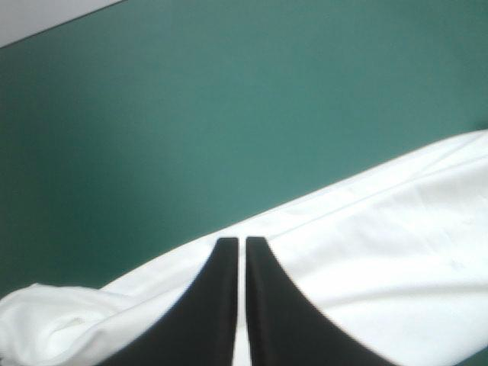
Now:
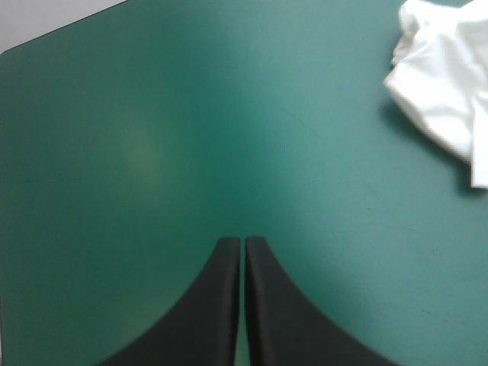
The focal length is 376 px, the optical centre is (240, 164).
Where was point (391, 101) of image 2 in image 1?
hidden
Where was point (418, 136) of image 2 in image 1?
hidden
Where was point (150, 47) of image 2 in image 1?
out of view
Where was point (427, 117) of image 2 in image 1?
hidden
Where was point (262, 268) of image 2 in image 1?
on the gripper
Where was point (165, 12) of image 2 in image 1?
out of view
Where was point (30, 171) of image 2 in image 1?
out of view
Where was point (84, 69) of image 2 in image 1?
out of view
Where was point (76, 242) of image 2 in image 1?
out of view
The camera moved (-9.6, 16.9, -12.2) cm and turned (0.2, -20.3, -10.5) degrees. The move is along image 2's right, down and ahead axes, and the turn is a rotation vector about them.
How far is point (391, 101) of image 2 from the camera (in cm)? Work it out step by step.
In image 1: hidden, so can't triangulate
Depth ≈ 42.6 cm
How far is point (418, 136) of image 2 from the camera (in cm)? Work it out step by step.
In image 1: hidden, so can't triangulate
Depth ≈ 40.8 cm
